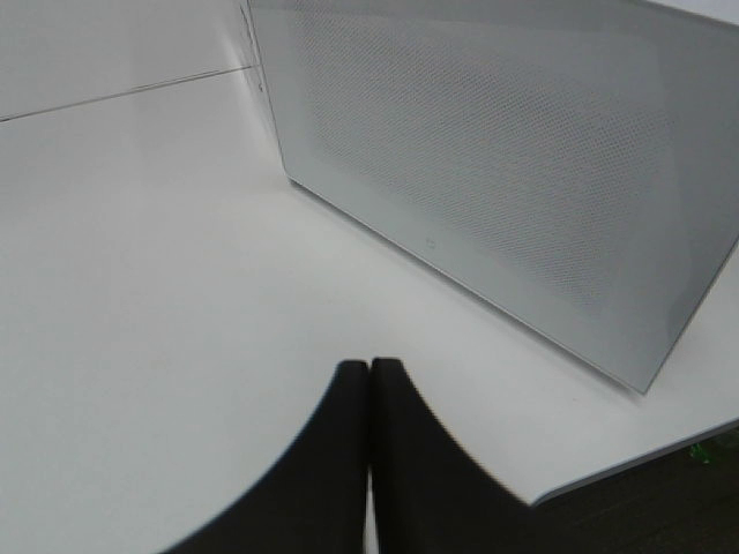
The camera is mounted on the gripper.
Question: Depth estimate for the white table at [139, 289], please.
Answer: 47.6 centimeters

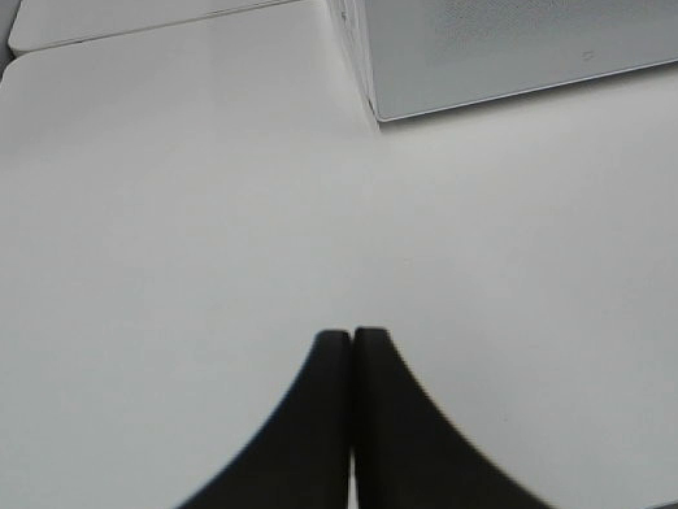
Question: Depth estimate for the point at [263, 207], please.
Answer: 49.7 centimeters

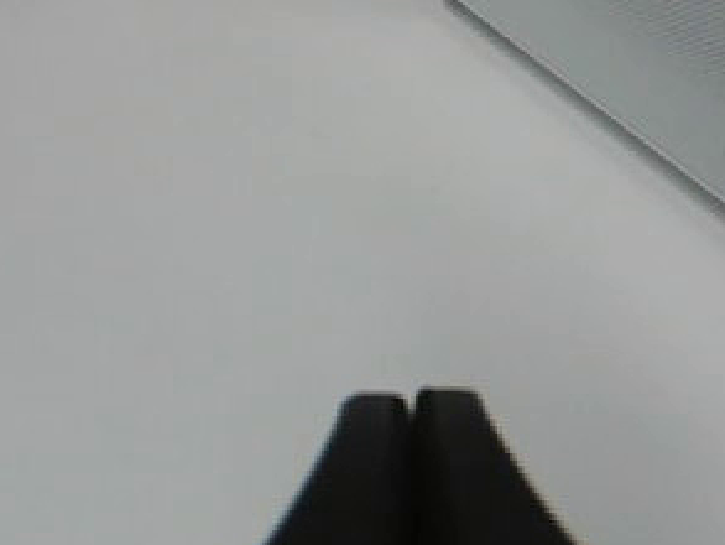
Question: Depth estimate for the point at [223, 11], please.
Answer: 55.4 centimeters

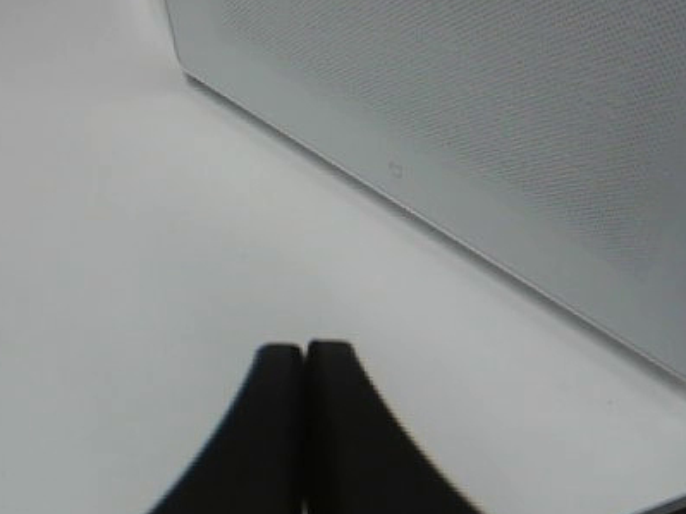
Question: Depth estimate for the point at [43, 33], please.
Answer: 58.1 centimeters

